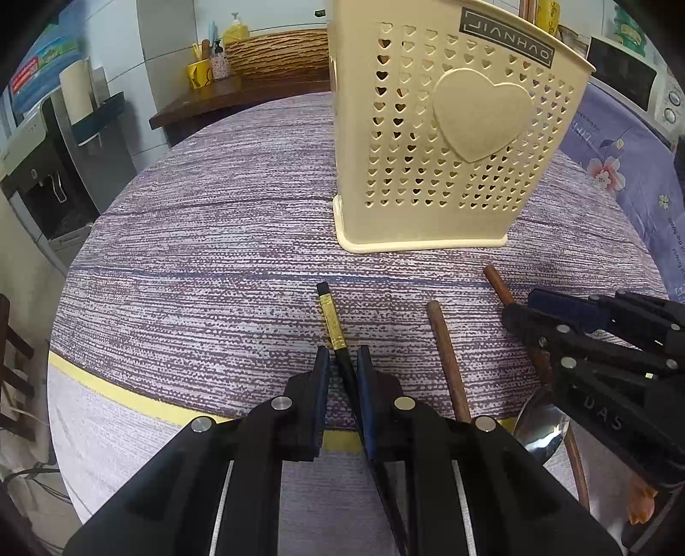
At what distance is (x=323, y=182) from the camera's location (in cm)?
21.3

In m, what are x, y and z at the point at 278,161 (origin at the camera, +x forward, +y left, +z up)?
(0.235, 0.064, 0.126)

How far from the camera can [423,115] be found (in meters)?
0.092

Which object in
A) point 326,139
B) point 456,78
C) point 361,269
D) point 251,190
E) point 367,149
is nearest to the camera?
point 456,78

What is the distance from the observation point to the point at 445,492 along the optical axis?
0.144ft

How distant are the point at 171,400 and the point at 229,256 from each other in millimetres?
101

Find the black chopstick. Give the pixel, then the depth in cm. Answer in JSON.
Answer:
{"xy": [338, 349], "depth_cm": 13.0}

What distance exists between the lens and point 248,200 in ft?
0.658

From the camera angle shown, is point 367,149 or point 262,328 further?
point 262,328

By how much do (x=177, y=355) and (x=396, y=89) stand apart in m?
0.173

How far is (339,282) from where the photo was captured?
6.15 inches

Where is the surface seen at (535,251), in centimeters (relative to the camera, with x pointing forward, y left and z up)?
(17.5, -16.1, 3.0)

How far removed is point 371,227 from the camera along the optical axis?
15.6cm

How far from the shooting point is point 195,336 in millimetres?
135

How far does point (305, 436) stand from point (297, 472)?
5.1 centimetres

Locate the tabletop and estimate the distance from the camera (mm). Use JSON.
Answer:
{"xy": [193, 240], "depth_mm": 177}

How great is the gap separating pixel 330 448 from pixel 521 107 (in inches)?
7.36

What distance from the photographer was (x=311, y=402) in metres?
0.084

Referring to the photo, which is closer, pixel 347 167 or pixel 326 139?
pixel 347 167
